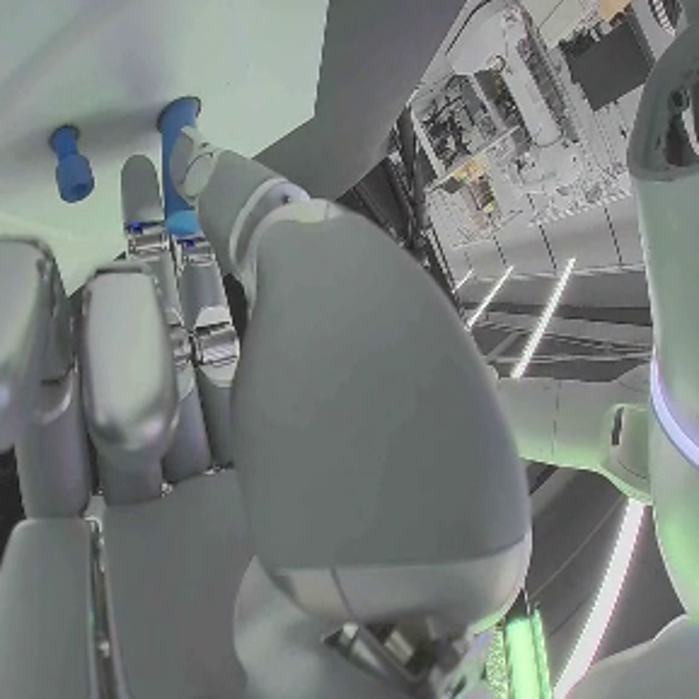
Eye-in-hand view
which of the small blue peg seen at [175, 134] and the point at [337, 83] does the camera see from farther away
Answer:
Farther: the point at [337, 83]
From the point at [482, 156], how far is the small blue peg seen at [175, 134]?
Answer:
approx 322.2 cm
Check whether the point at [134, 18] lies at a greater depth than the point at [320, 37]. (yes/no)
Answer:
no
